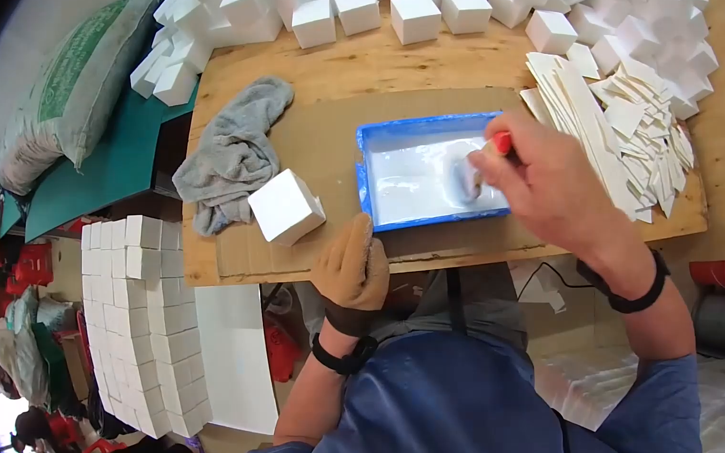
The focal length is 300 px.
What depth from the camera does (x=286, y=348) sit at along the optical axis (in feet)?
3.456

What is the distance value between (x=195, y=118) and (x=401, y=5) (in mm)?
416

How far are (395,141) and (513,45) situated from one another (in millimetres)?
331

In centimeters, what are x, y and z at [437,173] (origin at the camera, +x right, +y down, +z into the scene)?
(9.6, -7.0, 36.9)

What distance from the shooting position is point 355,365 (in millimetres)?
425

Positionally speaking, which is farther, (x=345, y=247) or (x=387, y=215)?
(x=387, y=215)

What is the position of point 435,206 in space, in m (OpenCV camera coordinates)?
(0.092, -0.026, 0.364)

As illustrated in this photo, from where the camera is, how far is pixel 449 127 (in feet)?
1.127

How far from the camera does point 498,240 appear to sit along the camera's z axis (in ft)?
1.188

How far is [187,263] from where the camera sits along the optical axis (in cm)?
43.9

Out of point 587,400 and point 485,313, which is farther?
point 587,400

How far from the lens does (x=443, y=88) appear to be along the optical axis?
41.2cm

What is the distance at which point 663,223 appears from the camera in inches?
12.92

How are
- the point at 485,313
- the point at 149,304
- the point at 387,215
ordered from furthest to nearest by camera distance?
the point at 149,304
the point at 485,313
the point at 387,215

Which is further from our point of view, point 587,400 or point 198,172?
point 587,400

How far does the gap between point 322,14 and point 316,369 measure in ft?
1.839

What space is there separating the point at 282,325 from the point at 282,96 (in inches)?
35.20

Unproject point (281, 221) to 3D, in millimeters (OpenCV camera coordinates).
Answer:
(-97, -7, 345)

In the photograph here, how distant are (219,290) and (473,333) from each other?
58.6 centimetres

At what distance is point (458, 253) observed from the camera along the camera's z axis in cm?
37.8

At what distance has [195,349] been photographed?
65.8cm

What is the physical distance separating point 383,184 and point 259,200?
6.28 inches

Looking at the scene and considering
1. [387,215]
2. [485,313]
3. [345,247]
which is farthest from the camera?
[485,313]
